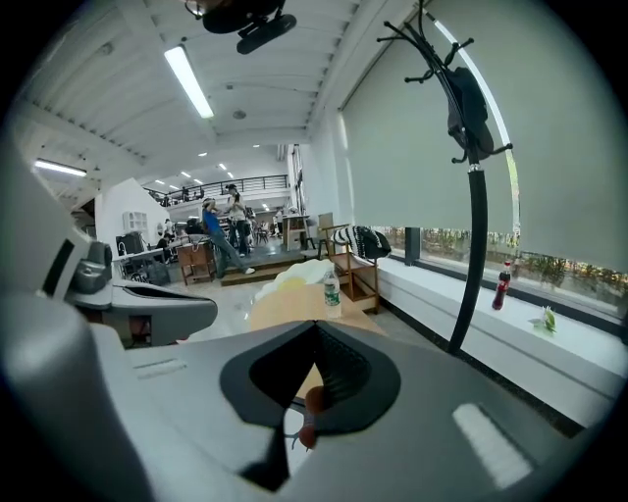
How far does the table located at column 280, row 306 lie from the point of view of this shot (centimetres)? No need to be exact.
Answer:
71 cm
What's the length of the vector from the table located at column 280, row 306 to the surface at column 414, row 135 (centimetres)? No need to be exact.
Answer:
148 cm
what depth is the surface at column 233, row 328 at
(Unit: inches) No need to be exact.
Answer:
46 in
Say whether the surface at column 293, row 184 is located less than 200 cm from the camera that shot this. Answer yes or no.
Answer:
no
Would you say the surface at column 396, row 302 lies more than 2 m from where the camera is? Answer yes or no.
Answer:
no
